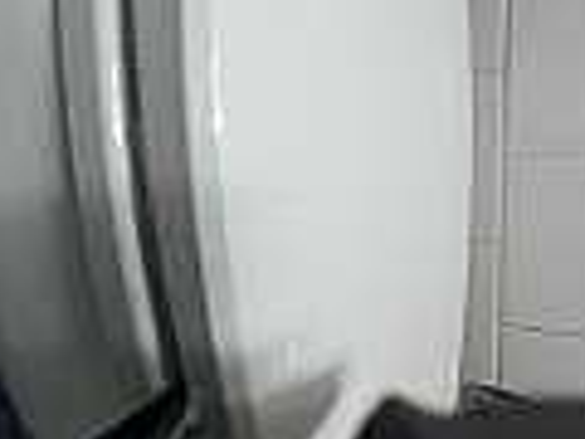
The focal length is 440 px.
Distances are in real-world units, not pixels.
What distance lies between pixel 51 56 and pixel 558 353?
517 millimetres

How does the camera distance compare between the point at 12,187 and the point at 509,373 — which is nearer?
the point at 12,187

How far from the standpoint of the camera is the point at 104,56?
0.304 feet

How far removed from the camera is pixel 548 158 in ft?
1.464

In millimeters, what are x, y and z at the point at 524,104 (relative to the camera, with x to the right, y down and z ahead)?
(220, -109, 448)

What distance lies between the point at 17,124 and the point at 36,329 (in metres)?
0.056

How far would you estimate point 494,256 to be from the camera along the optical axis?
479 mm

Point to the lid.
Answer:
(329, 187)

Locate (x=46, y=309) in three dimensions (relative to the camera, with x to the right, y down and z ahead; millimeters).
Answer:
(-68, 25, 113)

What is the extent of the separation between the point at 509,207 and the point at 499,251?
4.6 cm

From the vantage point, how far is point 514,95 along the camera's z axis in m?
0.451

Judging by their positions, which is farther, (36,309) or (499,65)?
(499,65)

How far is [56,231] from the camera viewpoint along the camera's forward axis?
10.7 centimetres

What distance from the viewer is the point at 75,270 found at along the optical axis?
108 mm

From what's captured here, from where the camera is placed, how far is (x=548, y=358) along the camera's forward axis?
0.469 metres

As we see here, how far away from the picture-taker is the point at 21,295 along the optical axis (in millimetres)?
113

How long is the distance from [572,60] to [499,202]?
5.49 inches
